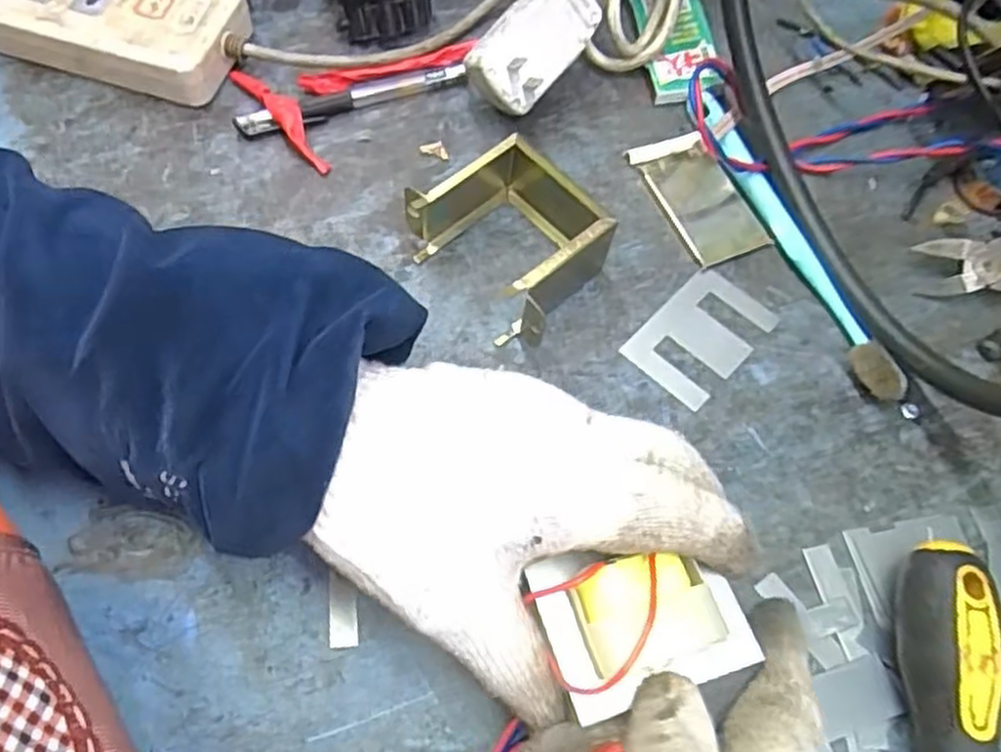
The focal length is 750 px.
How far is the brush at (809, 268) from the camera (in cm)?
36.2
